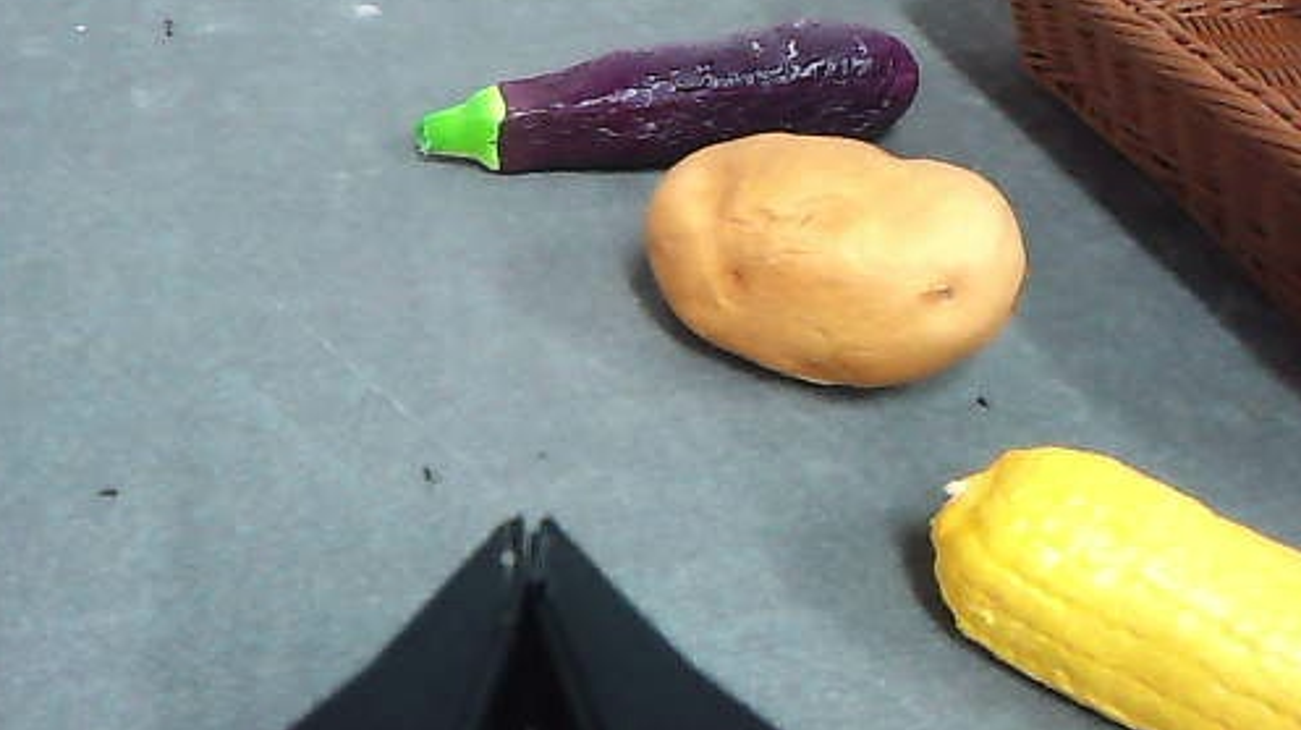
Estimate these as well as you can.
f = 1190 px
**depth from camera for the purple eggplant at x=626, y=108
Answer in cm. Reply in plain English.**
Relative to the camera, the purple eggplant at x=626, y=108 sits at a depth of 38.2 cm.

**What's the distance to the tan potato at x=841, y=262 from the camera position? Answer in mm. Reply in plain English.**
The distance between the lens and the tan potato at x=841, y=262 is 279 mm.

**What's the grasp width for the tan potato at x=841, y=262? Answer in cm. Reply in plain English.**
The estimated width of the tan potato at x=841, y=262 is 6.1 cm.

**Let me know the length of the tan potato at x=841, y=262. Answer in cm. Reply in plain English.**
In real life, the tan potato at x=841, y=262 is about 9.2 cm long.

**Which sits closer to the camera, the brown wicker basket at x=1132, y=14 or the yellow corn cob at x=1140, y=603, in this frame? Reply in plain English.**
Of the brown wicker basket at x=1132, y=14 and the yellow corn cob at x=1140, y=603, the lower depth value goes to the yellow corn cob.

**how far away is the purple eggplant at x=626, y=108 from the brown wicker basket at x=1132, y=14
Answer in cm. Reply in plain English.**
The brown wicker basket at x=1132, y=14 and the purple eggplant at x=626, y=108 sit about 15.5 cm from each other.

